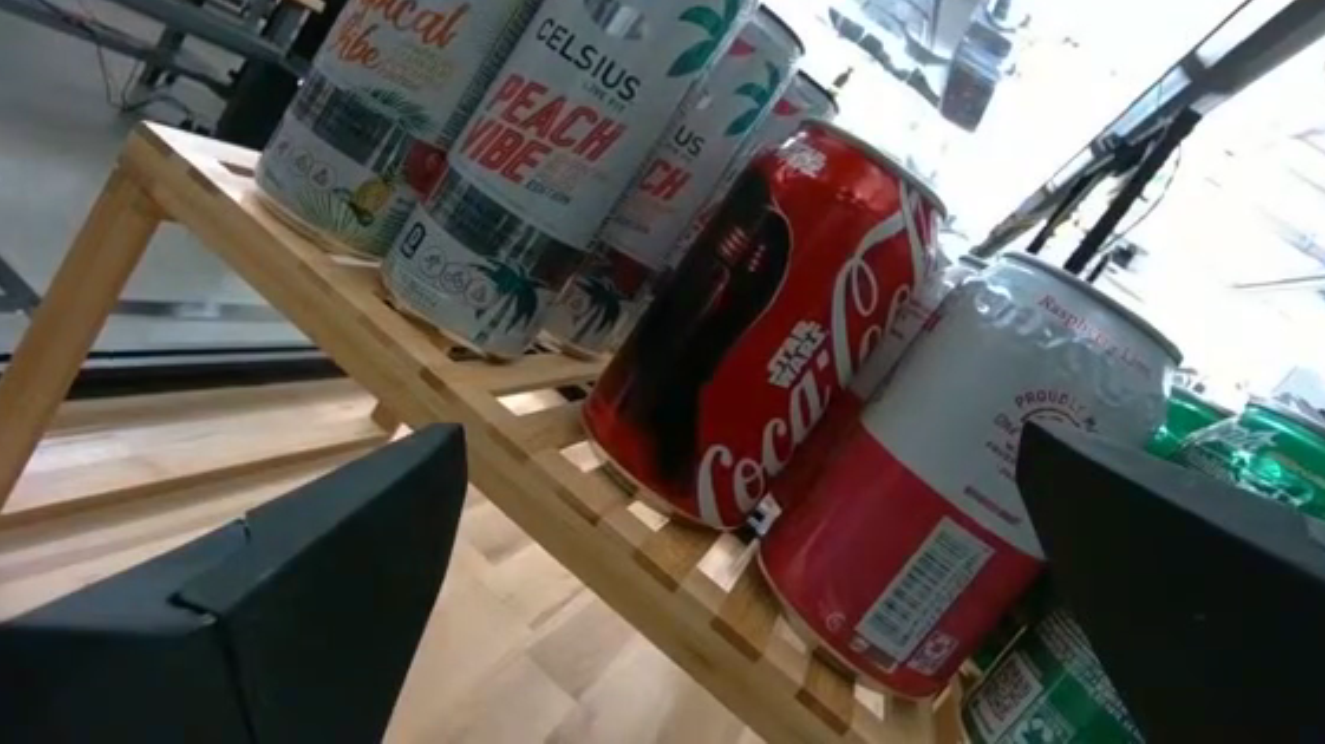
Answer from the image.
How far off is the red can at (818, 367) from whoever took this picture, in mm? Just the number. 223
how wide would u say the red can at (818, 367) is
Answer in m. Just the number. 0.062
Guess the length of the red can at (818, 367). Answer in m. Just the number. 0.119
